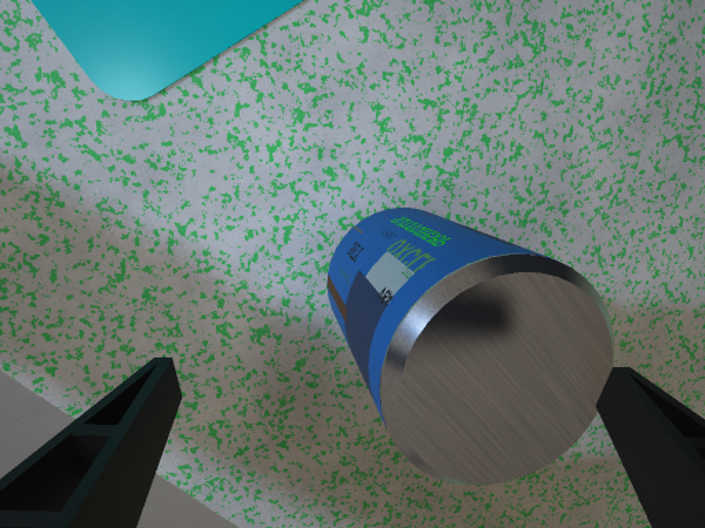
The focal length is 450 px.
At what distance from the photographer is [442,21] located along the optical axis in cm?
20.5

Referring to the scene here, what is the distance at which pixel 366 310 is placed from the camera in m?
0.147

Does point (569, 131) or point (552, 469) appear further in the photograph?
point (552, 469)

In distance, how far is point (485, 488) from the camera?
27.8 centimetres

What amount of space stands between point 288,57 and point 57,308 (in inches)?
6.01

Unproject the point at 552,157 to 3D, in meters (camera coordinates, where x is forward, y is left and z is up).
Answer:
(0.233, -0.104, 0.055)

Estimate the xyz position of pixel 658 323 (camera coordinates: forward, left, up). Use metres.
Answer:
(0.274, -0.187, -0.036)

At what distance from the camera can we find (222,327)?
0.220m

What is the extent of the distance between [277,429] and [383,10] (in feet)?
0.695

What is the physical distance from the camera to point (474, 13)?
20.7cm

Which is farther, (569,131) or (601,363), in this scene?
(569,131)

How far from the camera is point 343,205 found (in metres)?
0.217

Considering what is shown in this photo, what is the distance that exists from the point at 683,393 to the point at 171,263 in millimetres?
322

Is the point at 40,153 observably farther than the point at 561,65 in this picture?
No

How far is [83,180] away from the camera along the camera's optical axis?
0.192 metres

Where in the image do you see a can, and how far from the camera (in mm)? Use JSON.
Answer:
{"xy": [470, 344], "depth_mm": 122}

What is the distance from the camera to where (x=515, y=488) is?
283 mm

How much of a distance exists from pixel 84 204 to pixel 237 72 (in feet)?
0.286
